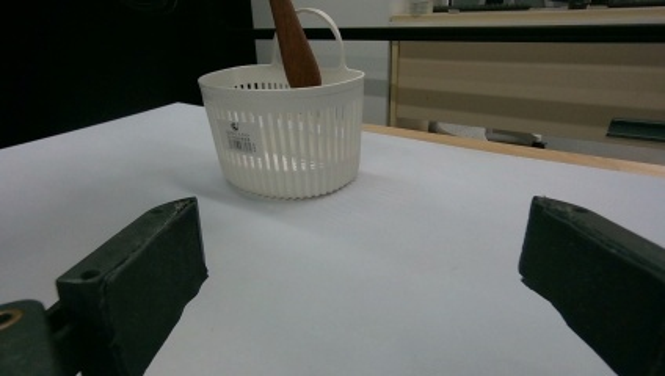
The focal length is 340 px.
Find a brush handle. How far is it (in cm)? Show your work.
Location: (294, 43)
Endpoints: (280, 46), (305, 40)
Size in pixels = √((305 − 280)² + (46 − 40)²) = 26 px
True size ≈ 2.4 cm
Depth = focal length × true size ÷ size in pixels = 340 × 2.4 ÷ 26 = 31.4 cm
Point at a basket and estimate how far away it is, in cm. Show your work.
Location: (283, 141)
Endpoints: (213, 126), (363, 88)
Size in pixels = √((363 − 213)² + (126 − 88)²) = 155 px
True size ≈ 13.9 cm
Depth = focal length × true size ÷ size in pixels = 340 × 13.9 ÷ 155 = 30.5 cm
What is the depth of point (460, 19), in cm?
122.8
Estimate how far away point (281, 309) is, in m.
0.20
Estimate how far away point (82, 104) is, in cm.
83.6
